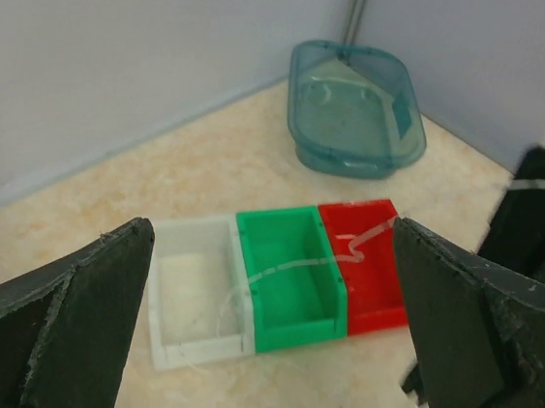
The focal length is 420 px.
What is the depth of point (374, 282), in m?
0.63
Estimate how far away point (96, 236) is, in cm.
62.6
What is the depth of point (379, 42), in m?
1.02
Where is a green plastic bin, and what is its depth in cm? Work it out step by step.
Position in the image: (293, 275)
Edges: (284, 209), (304, 344)
Span in the image = sqrt((304 - 284)^2 + (344 - 209)^2) = 136 px
Actual span ≈ 18.3 cm
Distance = focal length * actual span / span in the image = 420 * 18.3 / 136 = 56.5 cm
